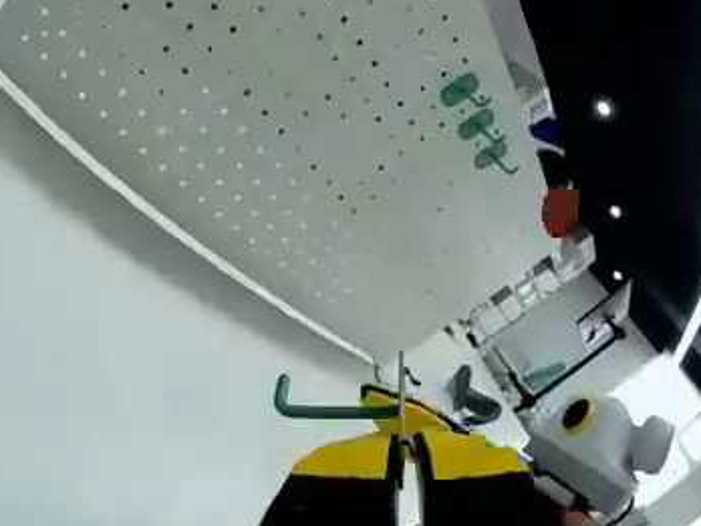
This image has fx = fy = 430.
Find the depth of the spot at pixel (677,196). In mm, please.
Its depth is about 2859 mm.
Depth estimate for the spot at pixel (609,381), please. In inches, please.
About 180.9 in from the camera.
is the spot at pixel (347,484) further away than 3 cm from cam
Yes.
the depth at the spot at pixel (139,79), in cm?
About 29.7 cm from the camera.
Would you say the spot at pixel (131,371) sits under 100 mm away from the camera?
No.
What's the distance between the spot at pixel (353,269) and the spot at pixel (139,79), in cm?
Roughly 33.2 cm in a straight line.
